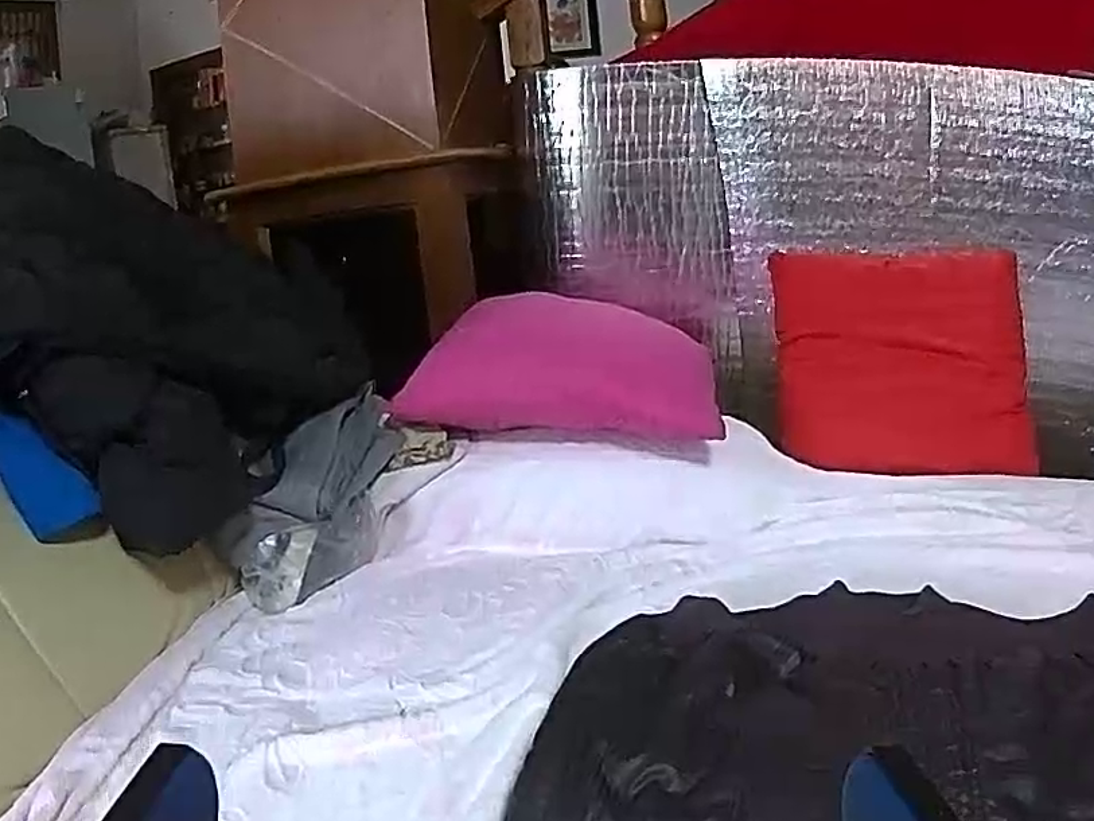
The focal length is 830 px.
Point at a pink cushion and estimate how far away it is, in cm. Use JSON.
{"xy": [569, 374], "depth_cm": 98.3}
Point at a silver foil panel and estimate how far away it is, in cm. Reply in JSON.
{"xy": [865, 166], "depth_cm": 115.2}
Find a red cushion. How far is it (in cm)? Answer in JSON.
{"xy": [899, 361], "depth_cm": 113.0}
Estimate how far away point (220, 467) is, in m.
0.827
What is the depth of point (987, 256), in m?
1.129
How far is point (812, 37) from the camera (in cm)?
108.7
